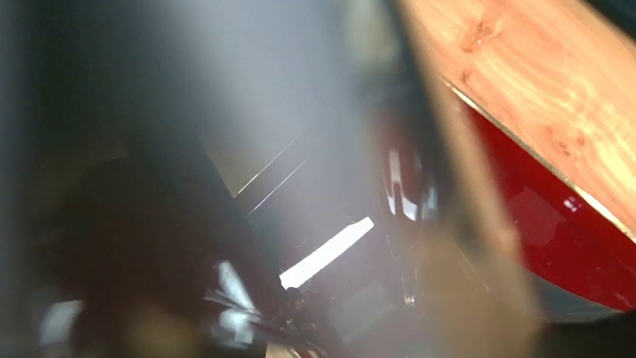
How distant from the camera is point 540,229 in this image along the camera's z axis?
262mm

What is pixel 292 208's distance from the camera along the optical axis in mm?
296

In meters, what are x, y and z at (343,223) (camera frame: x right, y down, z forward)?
(0.015, 0.026, 0.286)

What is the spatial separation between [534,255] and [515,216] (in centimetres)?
2.3

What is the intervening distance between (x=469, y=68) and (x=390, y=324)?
163 mm

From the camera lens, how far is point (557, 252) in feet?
0.843

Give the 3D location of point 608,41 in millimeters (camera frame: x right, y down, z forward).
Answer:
(182, -86, 285)

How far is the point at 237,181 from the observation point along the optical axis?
0.308m

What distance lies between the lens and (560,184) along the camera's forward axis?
0.874 feet

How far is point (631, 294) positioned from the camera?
0.245m

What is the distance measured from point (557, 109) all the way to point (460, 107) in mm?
58

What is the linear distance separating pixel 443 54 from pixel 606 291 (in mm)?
167

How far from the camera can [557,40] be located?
29.1 centimetres

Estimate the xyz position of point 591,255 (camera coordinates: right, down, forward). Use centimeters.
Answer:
(15.0, 4.2, 25.4)

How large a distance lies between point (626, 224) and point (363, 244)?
0.486ft

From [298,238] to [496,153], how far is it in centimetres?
12.6

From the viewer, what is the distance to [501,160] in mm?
274

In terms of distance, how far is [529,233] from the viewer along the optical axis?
0.861 feet
